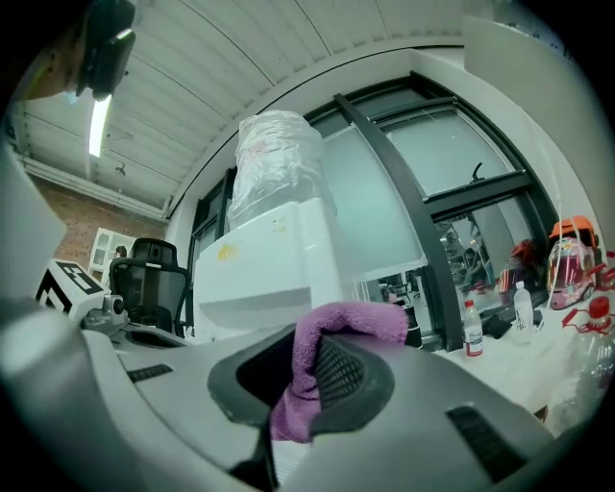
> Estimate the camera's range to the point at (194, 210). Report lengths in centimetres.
204.3 cm
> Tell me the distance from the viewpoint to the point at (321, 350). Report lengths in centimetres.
8.7 cm
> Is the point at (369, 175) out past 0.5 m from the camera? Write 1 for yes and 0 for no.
1
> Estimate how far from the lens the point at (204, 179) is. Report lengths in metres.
1.838 m
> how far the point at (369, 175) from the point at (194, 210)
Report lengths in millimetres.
2607 mm
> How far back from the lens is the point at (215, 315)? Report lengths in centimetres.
23.0 cm
